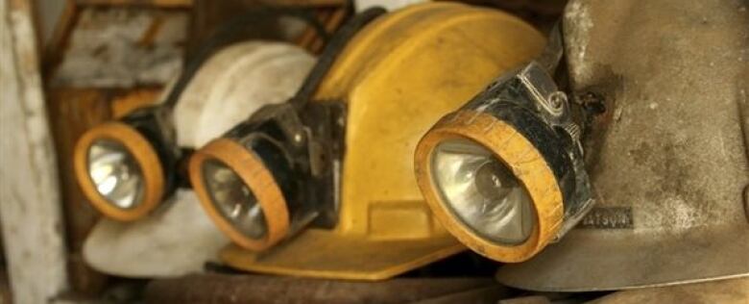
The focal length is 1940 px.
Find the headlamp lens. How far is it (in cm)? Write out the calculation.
Position in the image: (482, 191)
Edges: (438, 145), (527, 238)
Size in pixels = √((527 - 438)² + (238 - 145)²) = 129 px
Physical size ≈ 6.0 cm
Distance = focal length · physical size / size in pixels = 1940 · 6.0 / 129 = 90.2 cm
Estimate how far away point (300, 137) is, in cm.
105.9
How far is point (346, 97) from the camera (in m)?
1.072
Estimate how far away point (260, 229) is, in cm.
106.5
